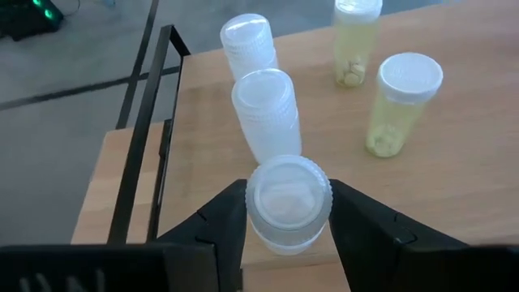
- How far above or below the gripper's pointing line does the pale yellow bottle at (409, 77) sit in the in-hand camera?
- up 0.05 meters
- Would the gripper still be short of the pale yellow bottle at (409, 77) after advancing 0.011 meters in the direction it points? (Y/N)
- Y
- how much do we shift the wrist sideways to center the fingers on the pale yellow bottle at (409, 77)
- right 0.06 meters
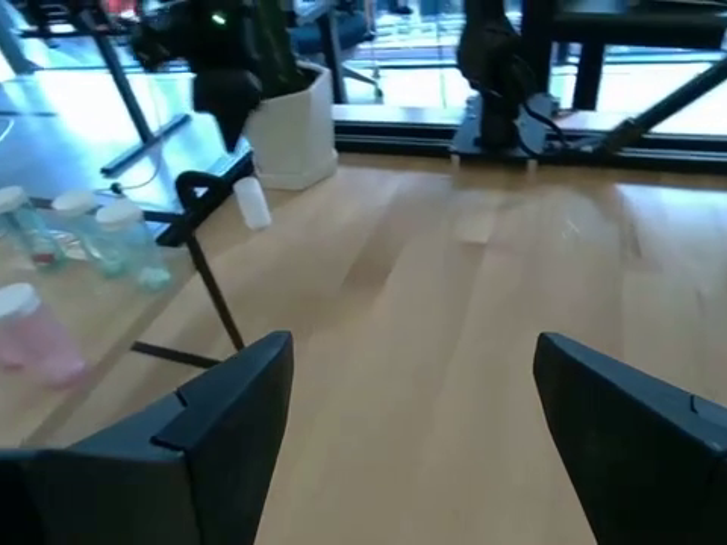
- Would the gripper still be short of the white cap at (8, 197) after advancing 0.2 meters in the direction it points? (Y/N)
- Y
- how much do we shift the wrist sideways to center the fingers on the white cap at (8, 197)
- left 0.27 meters
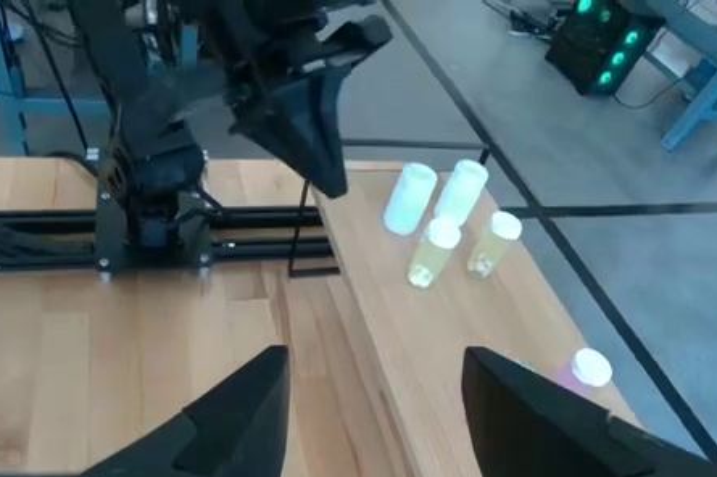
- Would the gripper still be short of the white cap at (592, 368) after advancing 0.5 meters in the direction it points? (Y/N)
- N
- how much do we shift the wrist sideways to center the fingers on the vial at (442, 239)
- right 0.08 meters
